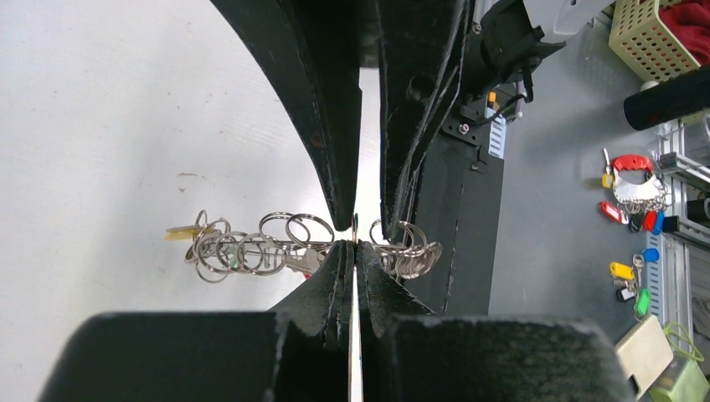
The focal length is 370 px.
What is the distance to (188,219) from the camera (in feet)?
1.165

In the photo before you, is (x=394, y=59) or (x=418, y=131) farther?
(x=418, y=131)

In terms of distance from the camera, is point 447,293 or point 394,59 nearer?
point 394,59

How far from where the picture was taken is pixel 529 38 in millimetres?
384

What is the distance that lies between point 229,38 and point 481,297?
1.426 feet

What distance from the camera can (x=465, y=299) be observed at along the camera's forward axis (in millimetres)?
459

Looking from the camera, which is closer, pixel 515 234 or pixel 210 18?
pixel 210 18

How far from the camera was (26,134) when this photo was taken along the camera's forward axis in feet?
1.039

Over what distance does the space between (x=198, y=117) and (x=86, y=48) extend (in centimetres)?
11.7

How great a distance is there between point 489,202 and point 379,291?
447mm

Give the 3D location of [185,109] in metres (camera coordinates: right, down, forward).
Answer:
(-0.179, -0.097, 0.372)

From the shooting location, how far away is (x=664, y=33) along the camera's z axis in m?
0.611

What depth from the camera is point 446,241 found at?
46.4cm

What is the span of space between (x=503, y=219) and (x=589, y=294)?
0.194 metres

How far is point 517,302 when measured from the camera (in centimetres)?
49.3

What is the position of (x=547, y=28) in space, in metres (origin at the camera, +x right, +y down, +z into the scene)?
(0.193, -0.181, 0.370)

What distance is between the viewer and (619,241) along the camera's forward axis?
1.967 ft
